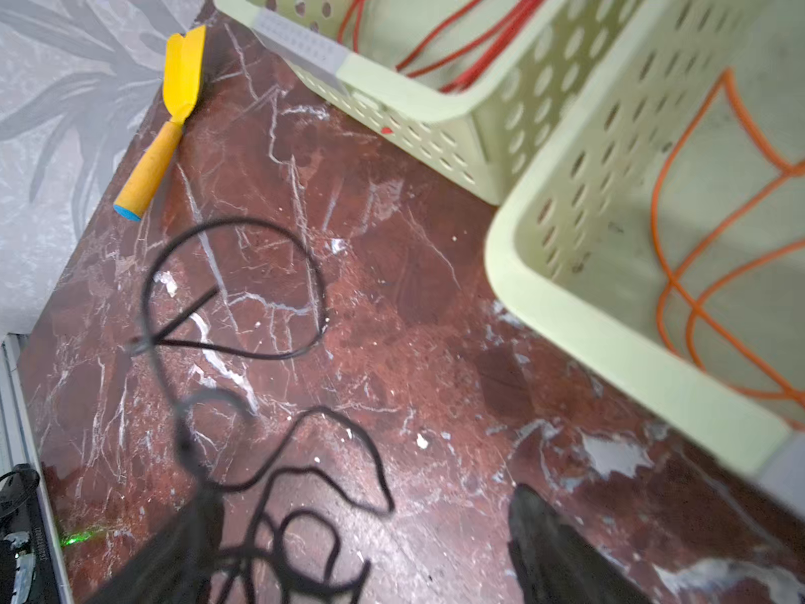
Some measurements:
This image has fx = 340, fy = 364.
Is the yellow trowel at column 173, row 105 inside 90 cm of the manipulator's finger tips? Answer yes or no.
Yes
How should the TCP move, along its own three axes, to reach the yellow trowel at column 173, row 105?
Left by 19.8 cm, then up by 10.2 cm, then forward by 35.8 cm
